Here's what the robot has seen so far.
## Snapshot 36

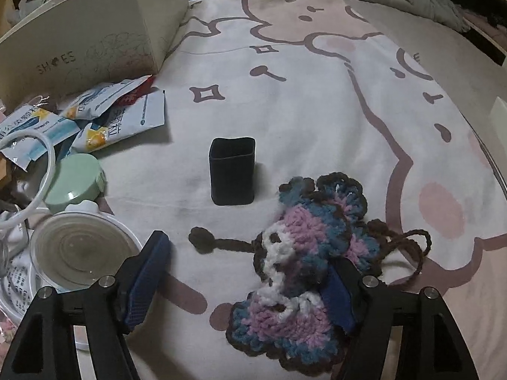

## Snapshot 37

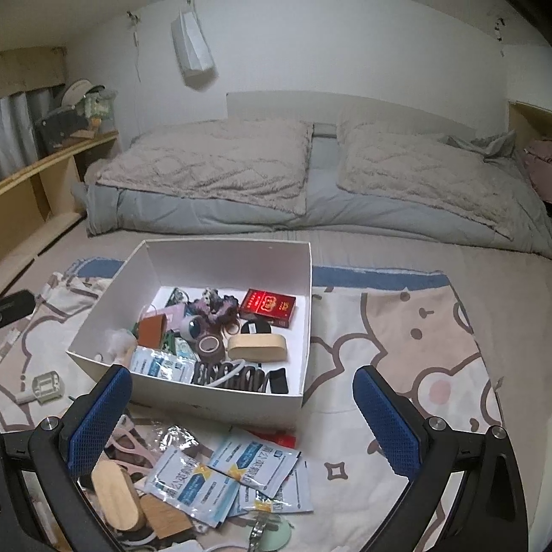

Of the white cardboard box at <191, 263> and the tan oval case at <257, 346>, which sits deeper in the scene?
the white cardboard box
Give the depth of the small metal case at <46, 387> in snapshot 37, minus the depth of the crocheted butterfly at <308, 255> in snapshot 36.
261 millimeters
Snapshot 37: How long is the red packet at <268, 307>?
roughly 90 millimeters
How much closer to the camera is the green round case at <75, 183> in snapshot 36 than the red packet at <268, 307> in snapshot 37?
322 millimeters
